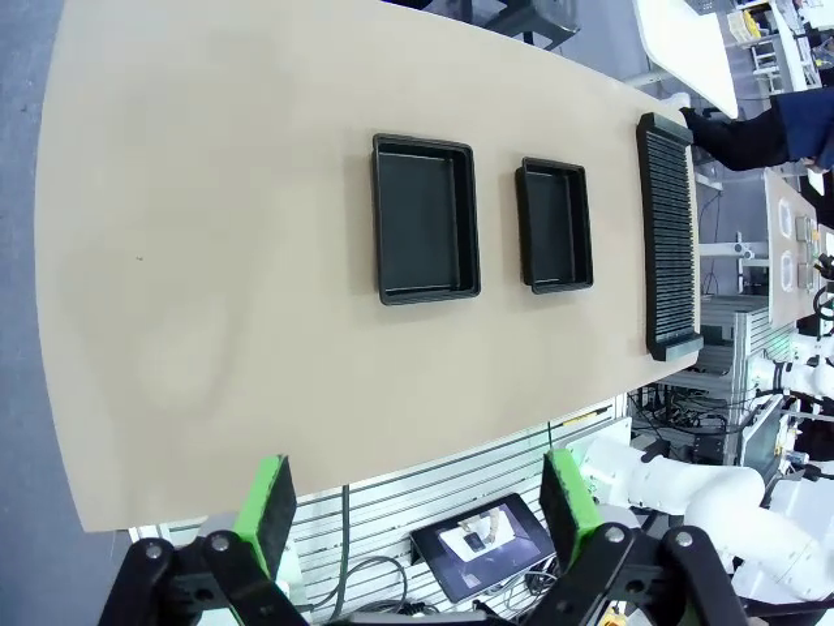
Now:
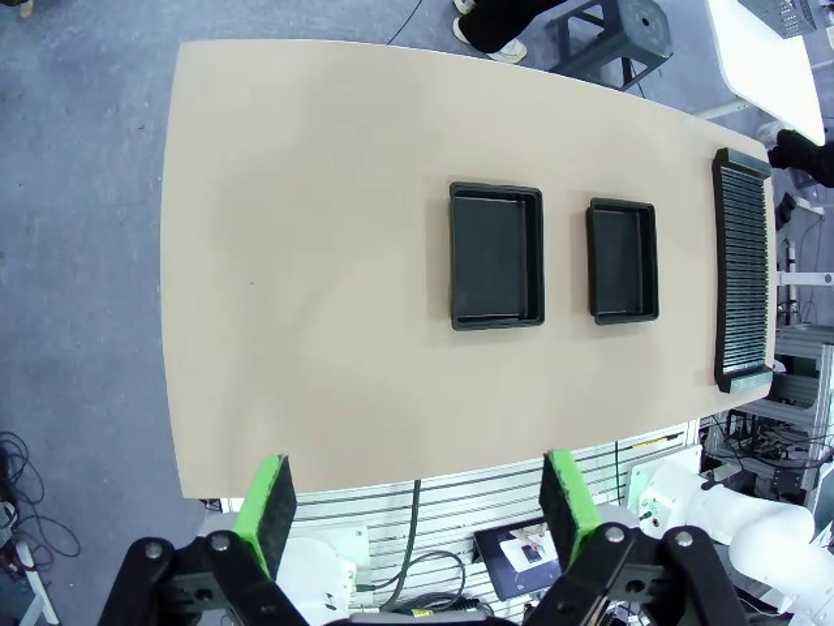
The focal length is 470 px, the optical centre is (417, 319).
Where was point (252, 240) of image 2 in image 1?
[140, 206]
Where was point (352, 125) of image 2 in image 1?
[260, 71]
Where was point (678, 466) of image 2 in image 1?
[611, 440]
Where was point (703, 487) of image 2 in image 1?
[642, 459]
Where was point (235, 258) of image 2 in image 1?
[120, 230]
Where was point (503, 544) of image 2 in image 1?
[444, 535]
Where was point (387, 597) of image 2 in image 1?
[329, 613]
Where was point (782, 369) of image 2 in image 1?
hidden
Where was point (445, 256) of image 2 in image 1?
[367, 220]
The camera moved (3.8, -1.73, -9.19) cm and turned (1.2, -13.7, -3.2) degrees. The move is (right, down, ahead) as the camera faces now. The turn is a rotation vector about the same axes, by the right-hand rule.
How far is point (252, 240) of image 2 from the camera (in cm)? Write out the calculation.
In image 1: (140, 206)
Lens distortion: too large to triangulate
Estimated depth: about 53.8 cm
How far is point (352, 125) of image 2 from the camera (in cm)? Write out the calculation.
In image 1: (260, 71)
Lens distortion: too large to triangulate
Estimated depth: about 56.2 cm
